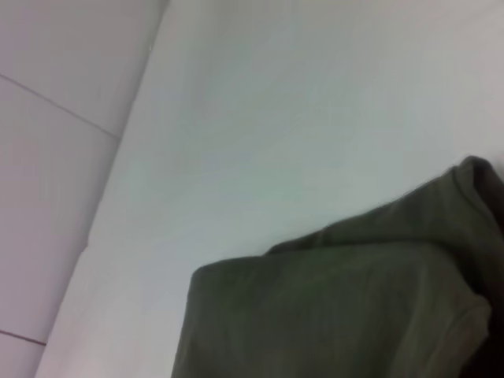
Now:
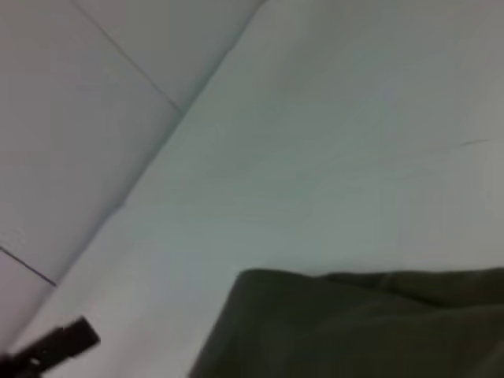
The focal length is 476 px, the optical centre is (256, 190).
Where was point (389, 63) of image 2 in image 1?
[286, 28]
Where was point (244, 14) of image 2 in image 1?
[151, 24]
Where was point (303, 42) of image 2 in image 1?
[209, 33]
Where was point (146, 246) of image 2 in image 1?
[116, 278]
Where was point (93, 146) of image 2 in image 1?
[40, 198]
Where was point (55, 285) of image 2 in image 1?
[45, 344]
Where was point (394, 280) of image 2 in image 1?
[328, 234]
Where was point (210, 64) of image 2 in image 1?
[133, 83]
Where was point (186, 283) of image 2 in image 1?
[157, 301]
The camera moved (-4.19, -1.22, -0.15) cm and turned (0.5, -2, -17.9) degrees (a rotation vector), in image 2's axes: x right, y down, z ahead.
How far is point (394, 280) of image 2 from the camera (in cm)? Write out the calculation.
Match in image 1: (328, 234)
Lens distortion: small
With the camera's turn undone = (328, 234) rotated by (-0.5, 2, 17.9) degrees = (327, 261)
Parallax in x = 327 − 394 = -67 px
Pixels from centre = 327 − 256 = 71 px
Depth = (focal length × move right − pixels from centre × move ahead) / parallax = (476 × (-4.19) − 71 × (-0.15)) / (-67) = (-1994.44 − (-10.65)) / (-67) = -1983.79 / (-67) = 29.6 cm
